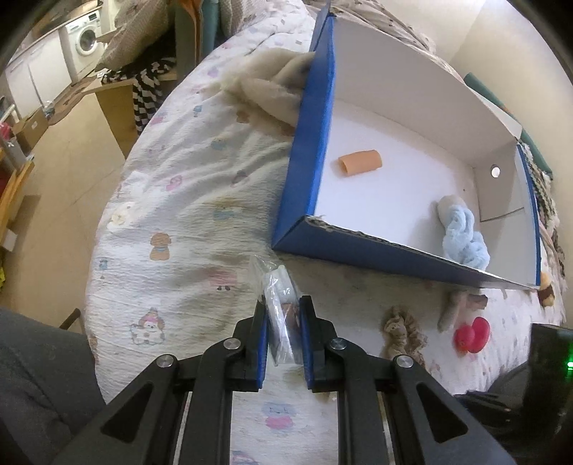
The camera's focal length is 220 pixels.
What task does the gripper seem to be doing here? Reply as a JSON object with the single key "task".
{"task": "sorting small soft items on a cloth-covered surface into an open box"}

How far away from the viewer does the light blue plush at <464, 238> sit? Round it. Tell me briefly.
It's 19 cm away.

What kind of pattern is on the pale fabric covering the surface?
The pale fabric has a faded print of small pinkish and brownish figures scattered over it.

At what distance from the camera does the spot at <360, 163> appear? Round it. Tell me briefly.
Approximately 22 cm.

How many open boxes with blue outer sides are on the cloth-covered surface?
There is one open box with blue outer sides.

